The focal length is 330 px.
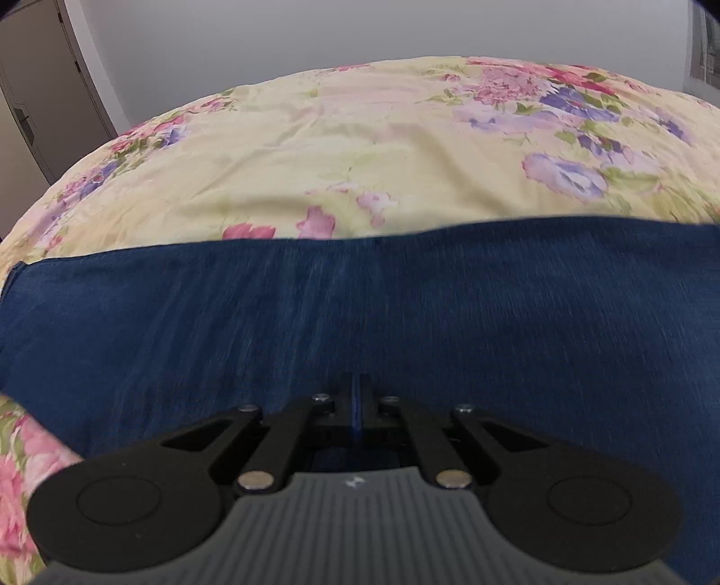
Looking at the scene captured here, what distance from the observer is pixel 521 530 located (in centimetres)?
4.0

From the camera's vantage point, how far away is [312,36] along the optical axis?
1324 millimetres

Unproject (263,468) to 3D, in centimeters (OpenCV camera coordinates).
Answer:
(-1.9, 3.3, 6.0)

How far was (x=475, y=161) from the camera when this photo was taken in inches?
9.50

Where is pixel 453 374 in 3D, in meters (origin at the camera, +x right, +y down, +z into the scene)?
(0.043, 0.031, 0.142)

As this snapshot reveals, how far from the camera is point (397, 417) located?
95 millimetres

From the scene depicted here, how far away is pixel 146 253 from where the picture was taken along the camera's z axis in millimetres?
259

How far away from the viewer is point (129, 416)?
16.2cm

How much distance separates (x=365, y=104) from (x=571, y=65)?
1.627 ft

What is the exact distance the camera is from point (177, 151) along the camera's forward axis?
1.392 feet

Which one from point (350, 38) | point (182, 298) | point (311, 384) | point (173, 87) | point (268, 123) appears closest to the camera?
point (311, 384)

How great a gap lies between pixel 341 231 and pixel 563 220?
151mm

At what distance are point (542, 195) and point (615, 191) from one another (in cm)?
7.6

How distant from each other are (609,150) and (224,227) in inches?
14.38

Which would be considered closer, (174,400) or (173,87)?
(174,400)

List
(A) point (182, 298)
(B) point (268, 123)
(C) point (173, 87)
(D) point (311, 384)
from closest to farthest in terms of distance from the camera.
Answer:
(D) point (311, 384), (A) point (182, 298), (B) point (268, 123), (C) point (173, 87)

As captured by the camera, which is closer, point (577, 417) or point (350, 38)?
point (577, 417)

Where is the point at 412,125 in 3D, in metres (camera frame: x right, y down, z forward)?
(0.058, -0.182, 0.305)

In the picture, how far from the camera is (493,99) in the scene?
0.34 meters

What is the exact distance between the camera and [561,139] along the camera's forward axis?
252mm

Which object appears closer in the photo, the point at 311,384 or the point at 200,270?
the point at 311,384

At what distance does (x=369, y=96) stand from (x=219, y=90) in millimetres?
1894

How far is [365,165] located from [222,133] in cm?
28.5
